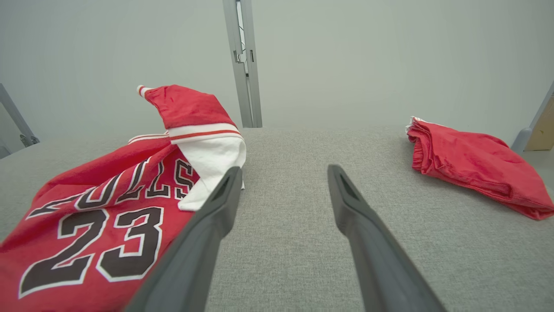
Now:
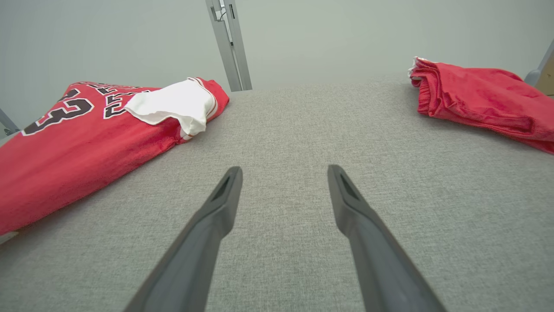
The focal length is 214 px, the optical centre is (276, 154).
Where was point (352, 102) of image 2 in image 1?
[354, 152]
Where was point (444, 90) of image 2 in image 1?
[435, 153]
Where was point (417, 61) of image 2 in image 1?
[413, 121]
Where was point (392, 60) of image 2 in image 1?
[393, 109]
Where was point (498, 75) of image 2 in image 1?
[485, 139]
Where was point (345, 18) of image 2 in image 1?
[351, 70]
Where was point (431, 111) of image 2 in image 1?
[423, 169]
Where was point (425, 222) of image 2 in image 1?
hidden
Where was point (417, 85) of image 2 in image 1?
[413, 141]
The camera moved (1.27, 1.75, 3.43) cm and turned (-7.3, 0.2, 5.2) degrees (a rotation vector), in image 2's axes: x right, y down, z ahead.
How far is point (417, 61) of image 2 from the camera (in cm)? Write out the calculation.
Same point in image 1: (413, 121)
Lens distortion: small
Without the rotation = (413, 121) rotated by (7.3, -0.2, -5.2) degrees = (411, 80)
Shift in y = 80 − 61 = 19 px
Pixels from centre = 80 − 154 = -74 px
Depth = (focal length × move down − pixels from centre × move ahead) ÷ shift = (214 × 1.75 − (-74) × 3.43) ÷ 19 = (374.5 − (-253.82)) ÷ 19 = 628.32 ÷ 19 = 33.1 cm
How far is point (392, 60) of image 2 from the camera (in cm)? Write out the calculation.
Same point in image 1: (393, 109)
Lens distortion: small
Without the rotation = (393, 109) rotated by (7.3, -0.2, -5.2) degrees = (391, 69)
Shift in y = 69 − 60 = 9 px, too small to triangulate
Depth ≈ 67.3 cm
